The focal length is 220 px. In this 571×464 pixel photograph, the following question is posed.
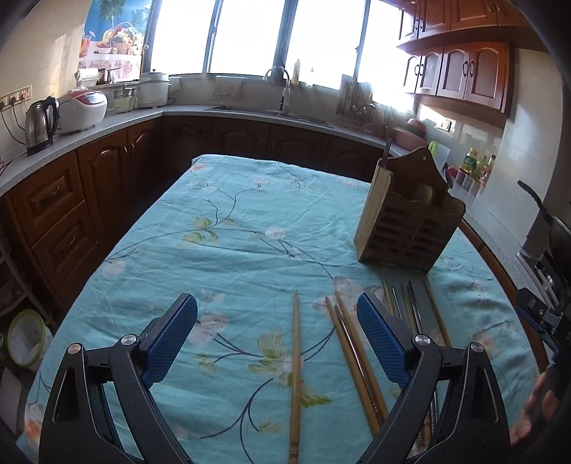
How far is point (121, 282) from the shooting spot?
8.03 inches

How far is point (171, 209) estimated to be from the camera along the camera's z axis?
0.34 metres

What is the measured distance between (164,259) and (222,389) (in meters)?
0.17

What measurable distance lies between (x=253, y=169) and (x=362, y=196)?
0.28 meters

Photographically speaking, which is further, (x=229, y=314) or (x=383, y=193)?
(x=383, y=193)

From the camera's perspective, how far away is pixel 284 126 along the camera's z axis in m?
1.15

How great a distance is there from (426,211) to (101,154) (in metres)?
1.15

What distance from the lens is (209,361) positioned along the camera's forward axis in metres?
0.16

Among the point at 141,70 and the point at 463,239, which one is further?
the point at 141,70

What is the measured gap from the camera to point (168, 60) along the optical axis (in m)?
1.42

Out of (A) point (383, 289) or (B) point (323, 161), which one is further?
(B) point (323, 161)

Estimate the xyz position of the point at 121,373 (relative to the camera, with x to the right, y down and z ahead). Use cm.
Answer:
(-5.0, 4.6, 4.8)

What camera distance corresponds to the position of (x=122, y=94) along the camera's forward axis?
1053 millimetres

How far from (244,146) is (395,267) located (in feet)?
3.76

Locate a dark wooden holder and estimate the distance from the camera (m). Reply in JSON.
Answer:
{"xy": [407, 217], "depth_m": 0.259}

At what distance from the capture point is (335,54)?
1355 mm

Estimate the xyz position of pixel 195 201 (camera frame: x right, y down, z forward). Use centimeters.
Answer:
(-13.9, -5.8, 36.9)

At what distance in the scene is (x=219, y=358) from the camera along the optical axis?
16.8 cm
